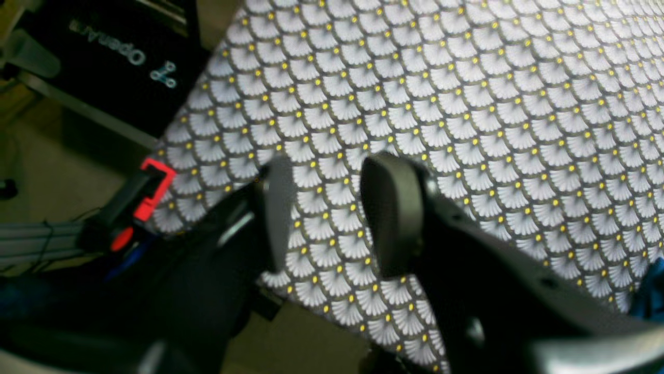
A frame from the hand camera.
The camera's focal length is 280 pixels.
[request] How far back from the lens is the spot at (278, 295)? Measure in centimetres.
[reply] 27.2 centimetres
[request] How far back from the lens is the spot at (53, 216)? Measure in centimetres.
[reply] 100.3 centimetres
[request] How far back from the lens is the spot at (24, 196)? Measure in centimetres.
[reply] 101.3 centimetres
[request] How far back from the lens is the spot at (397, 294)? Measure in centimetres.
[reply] 27.5 centimetres
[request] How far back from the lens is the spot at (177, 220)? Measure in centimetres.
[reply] 27.4 centimetres
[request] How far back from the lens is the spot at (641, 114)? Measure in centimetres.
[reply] 29.4 centimetres
